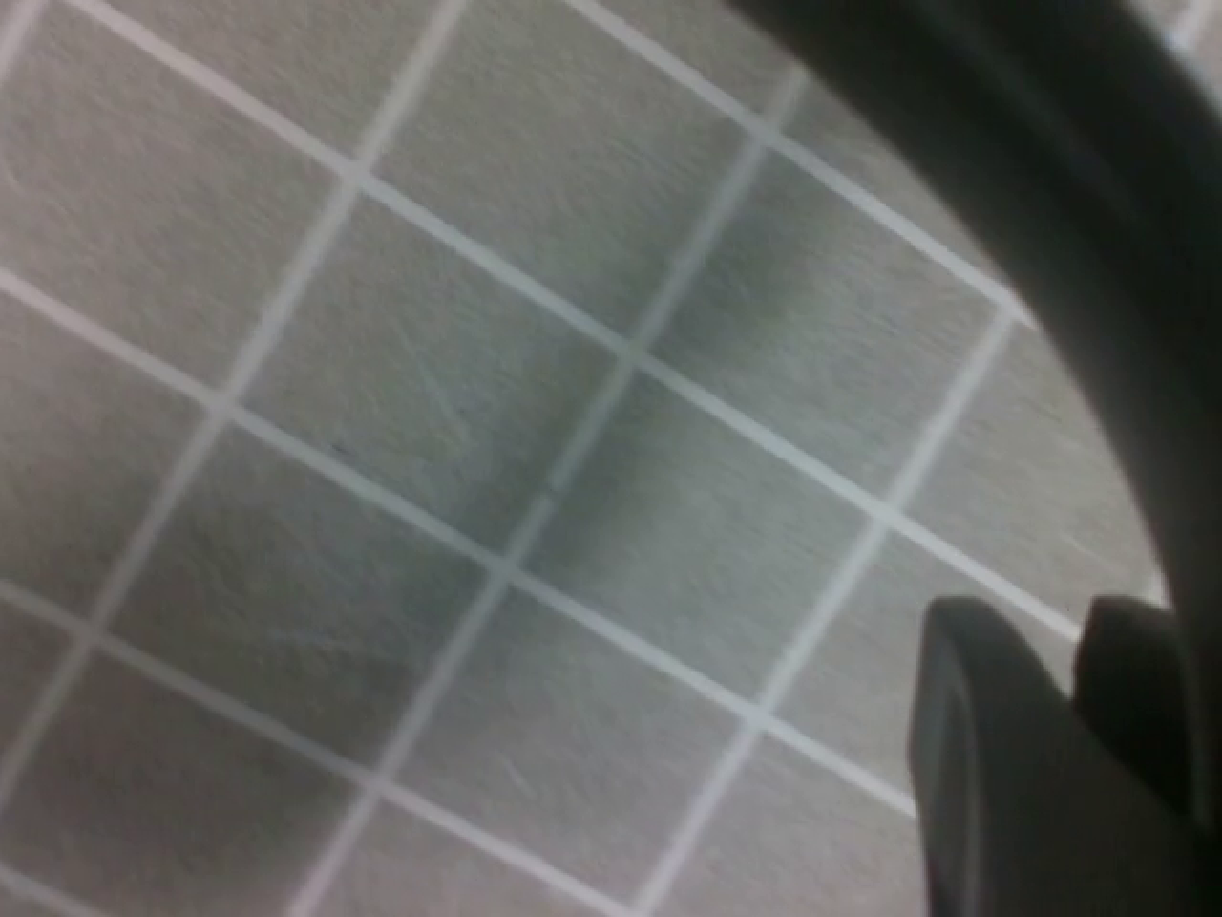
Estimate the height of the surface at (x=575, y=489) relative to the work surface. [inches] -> 0.0
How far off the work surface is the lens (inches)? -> 7.2
